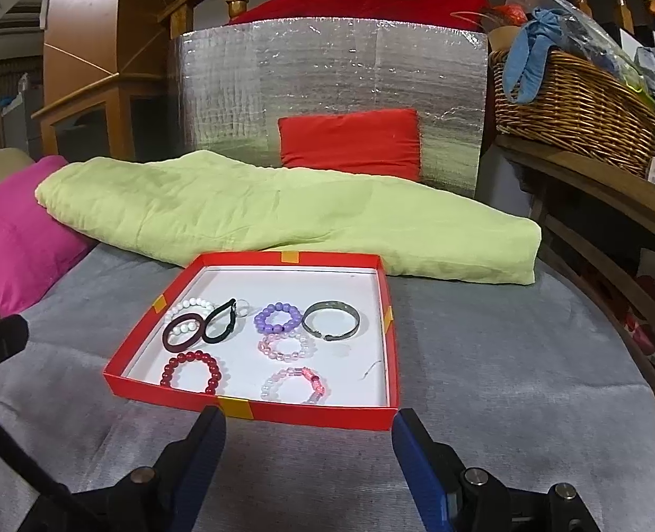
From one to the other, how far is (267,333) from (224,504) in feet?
0.610

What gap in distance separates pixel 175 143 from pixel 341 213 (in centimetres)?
81.5

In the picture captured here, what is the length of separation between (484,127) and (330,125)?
1.547 feet

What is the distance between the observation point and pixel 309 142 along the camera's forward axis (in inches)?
35.79

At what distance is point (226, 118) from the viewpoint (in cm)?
96.6

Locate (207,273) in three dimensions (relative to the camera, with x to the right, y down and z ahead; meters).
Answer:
(-0.175, 0.008, 0.454)

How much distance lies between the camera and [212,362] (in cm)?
28.0

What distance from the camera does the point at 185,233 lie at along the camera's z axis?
1.481 feet

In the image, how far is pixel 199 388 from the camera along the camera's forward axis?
0.847ft

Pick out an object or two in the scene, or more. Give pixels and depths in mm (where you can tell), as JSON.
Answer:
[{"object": "red tray", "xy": [389, 354], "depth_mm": 290}, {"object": "grey metal bangle", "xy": [332, 320]}]

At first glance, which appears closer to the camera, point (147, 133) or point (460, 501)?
point (460, 501)

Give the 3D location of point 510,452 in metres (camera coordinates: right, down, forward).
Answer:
(0.157, 0.145, 0.206)

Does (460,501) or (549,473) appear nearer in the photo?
(460,501)

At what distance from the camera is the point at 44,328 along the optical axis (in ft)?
1.073

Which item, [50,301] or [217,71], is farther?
[217,71]

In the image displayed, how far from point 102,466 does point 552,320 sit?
1.819ft

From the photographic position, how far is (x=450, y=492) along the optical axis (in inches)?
2.47

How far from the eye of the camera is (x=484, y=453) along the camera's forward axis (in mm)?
207
